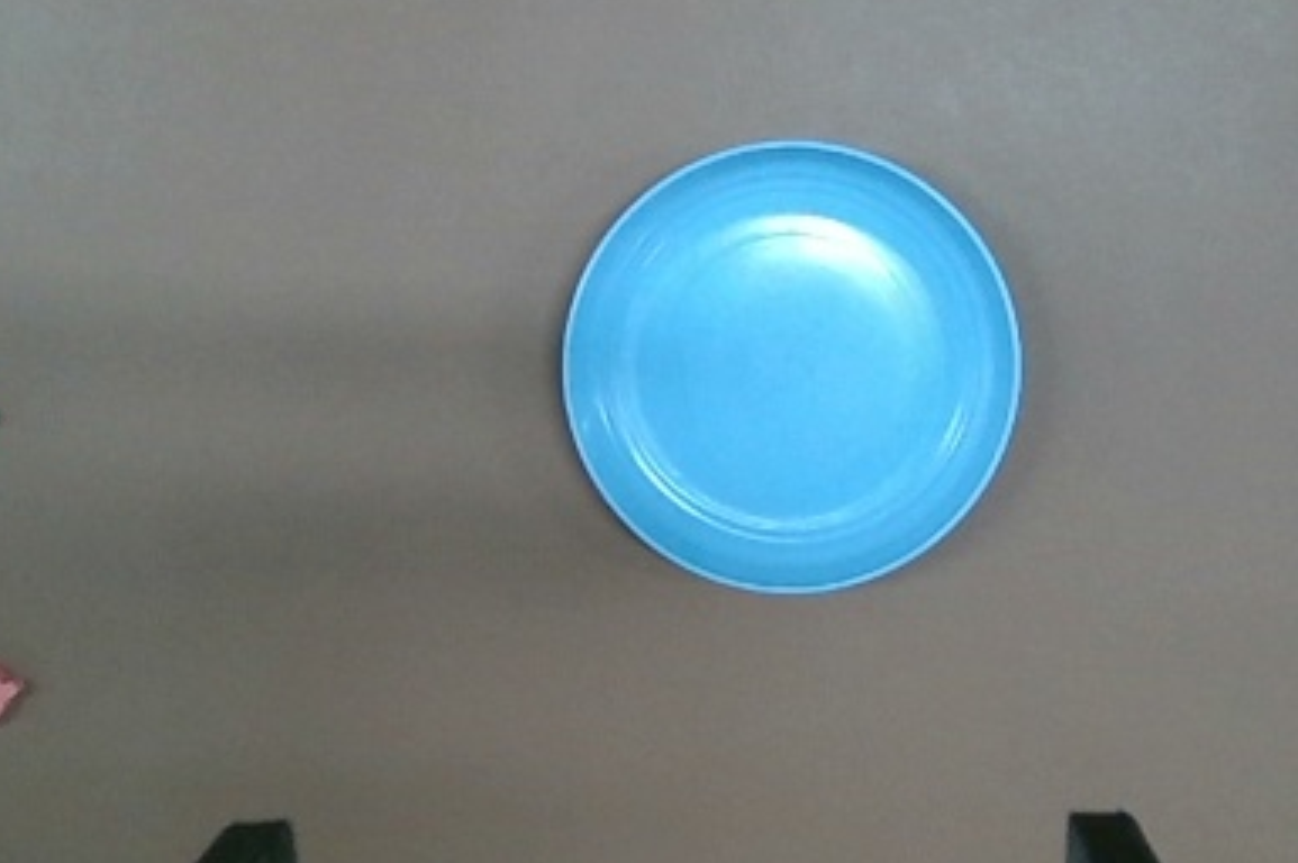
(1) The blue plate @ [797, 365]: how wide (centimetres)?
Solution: 19.9 cm
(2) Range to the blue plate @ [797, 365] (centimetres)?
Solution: 58.1 cm
